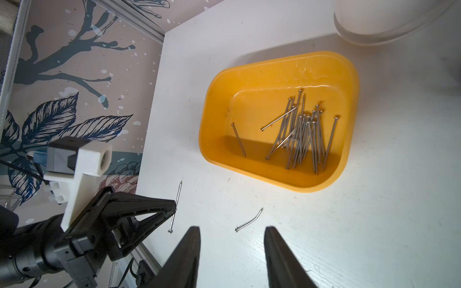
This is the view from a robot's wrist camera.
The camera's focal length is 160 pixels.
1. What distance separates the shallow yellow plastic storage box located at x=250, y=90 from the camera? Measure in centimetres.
32.9
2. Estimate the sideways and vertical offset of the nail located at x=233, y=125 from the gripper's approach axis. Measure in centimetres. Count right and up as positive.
(0.2, -3.7)
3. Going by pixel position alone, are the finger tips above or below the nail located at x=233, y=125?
below
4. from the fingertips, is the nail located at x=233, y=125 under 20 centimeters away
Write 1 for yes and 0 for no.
0
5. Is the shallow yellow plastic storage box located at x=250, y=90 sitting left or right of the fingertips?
right
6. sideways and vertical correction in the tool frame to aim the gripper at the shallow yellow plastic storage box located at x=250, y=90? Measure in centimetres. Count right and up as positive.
(3.7, 2.9)
